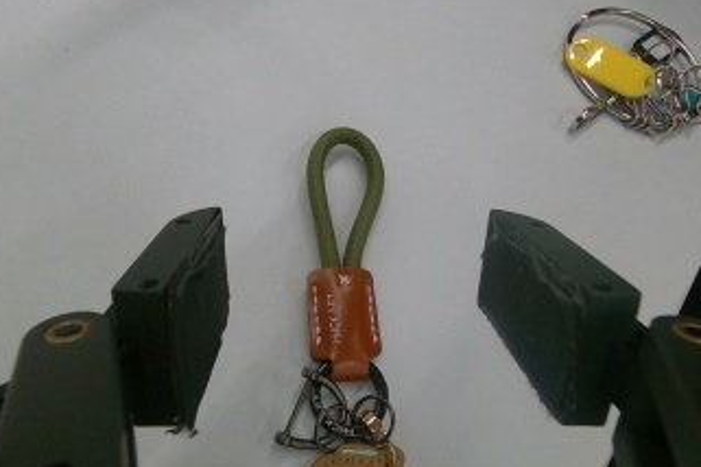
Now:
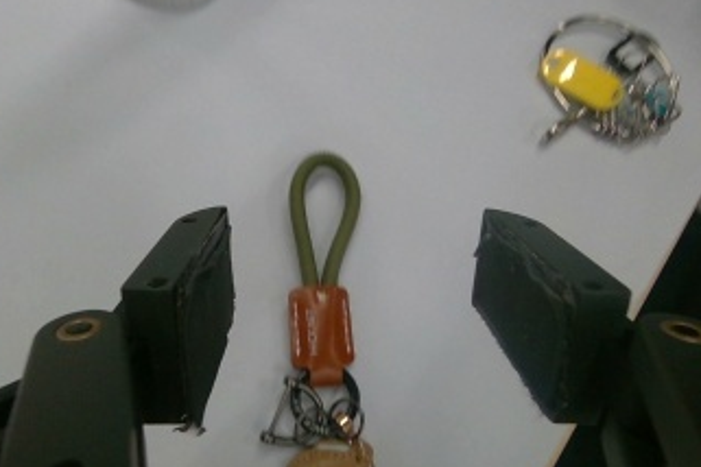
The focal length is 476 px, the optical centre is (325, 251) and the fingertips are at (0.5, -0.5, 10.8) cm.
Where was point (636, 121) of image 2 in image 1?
[668, 110]
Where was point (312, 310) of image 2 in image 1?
[334, 294]
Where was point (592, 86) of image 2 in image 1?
[621, 74]
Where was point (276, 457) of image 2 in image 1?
[292, 462]
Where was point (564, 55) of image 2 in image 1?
[589, 44]
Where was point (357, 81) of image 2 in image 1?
[377, 61]
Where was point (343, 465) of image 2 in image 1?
out of view
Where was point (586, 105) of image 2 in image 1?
[615, 93]
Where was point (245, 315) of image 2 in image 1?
[257, 300]
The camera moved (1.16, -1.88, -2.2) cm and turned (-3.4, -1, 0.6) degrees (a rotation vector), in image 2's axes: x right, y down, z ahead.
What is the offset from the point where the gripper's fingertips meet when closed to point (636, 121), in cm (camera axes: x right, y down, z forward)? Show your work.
Match in image 1: (668, 110)
Lens distortion: small
Without the rotation = (668, 110) rotated by (3.4, 1, -0.6) degrees = (686, 73)
Disparity in x = 686 − 636 = 50 px
Pixels from centre = 686 − 325 = 361 px
Depth = (focal length × move right − pixels from centre × move ahead) / disparity = (476 × 1.16 − 361 × (-2.2)) / 50 = (552.16 − (-794.2)) / 50 = 1346.36 / 50 = 26.9 cm
Right of the camera ≈ 17.7 cm
Down from the camera ≈ -7.5 cm
From the fingertips = (right, down, depth) − fingertips = (17.7, -7.5, 26.9) − (0.5, -0.5, 10.8) = (17.2, -7.0, 16.1) cm
Would the fingertips close on that exact spot? no
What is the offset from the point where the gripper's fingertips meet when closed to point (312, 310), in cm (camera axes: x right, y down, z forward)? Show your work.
Match in image 1: (334, 294)
Lens distortion: small
Without the rotation = (334, 294) rotated by (3.4, 1, -0.6) degrees = (343, 266)
Disparity in y = 266 − 310 = -44 px
Pixels from centre = 266 − 251 = 15 px
Depth = (focal length × move down − pixels from centre × move ahead) / disparity = (476 × (-1.88) − 15 × (-2.2)) / (-44) = (-894.88 − (-33)) / (-44) = -861.88 / (-44) = 19.6 cm
Right of the camera = (x − centre x) × depth / focal length = (312 − 325) × 19.6 / 476 = -0.5 cm
Down from the camera = (y − centre y) × depth / focal length = (310 − 251) × 19.6 / 476 = 2.4 cm
From the fingertips = (right, down, depth) − fingertips = (-0.5, 2.4, 19.6) − (0.5, -0.5, 10.8) = (-1.0, 2.9, 8.8) cm
Would the fingertips close on that exact spot? no
